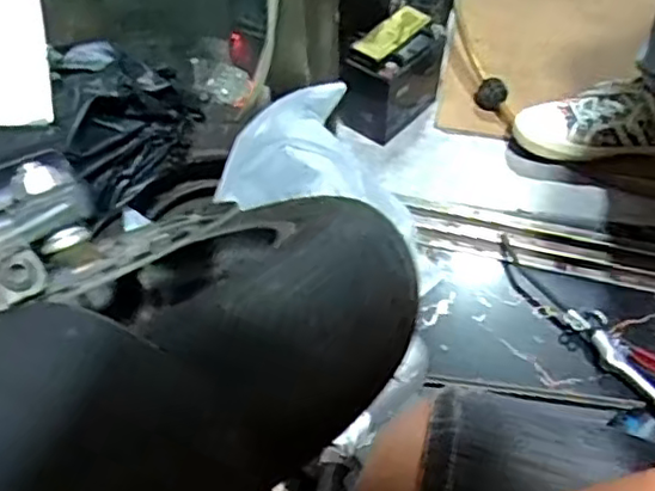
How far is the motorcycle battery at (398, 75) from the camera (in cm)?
102.2
